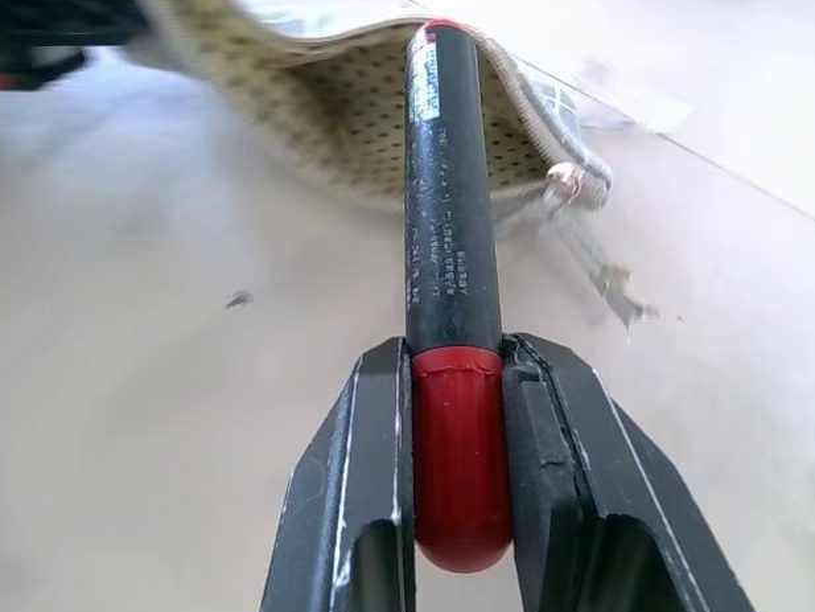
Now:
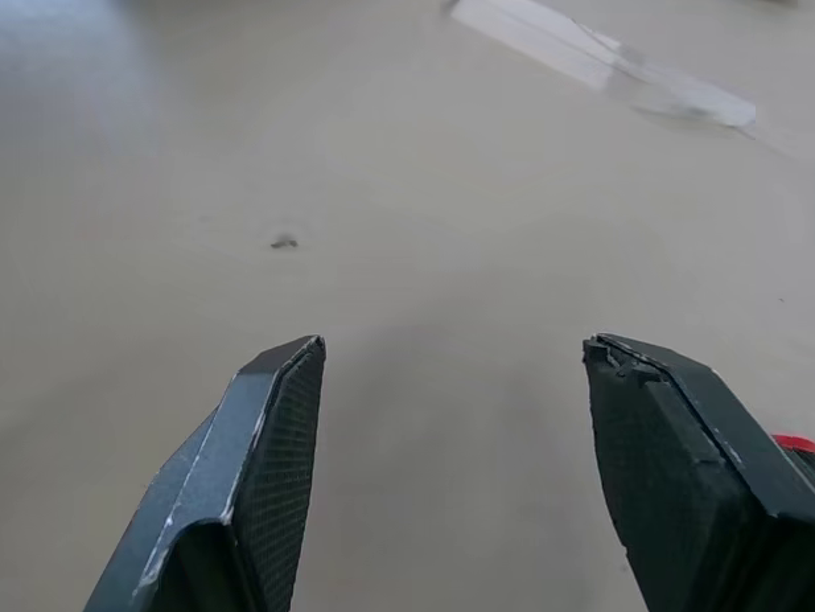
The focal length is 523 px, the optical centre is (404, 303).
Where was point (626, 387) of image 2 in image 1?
on the gripper
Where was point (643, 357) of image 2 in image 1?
on the gripper
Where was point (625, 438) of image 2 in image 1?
on the gripper
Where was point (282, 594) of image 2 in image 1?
on the gripper
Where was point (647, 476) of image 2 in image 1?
on the gripper
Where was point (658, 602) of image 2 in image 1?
on the gripper
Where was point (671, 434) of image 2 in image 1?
on the gripper
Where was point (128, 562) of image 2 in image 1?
on the gripper
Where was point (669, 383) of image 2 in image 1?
on the gripper
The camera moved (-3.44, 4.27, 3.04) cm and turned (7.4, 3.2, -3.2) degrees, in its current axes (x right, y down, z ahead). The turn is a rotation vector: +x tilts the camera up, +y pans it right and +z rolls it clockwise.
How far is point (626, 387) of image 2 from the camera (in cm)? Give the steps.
In image 1: it moves with the camera, so can't triangulate
Estimated depth ≈ 8.1 cm
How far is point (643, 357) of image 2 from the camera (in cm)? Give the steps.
In image 1: it moves with the camera, so can't triangulate
Estimated depth ≈ 8.0 cm
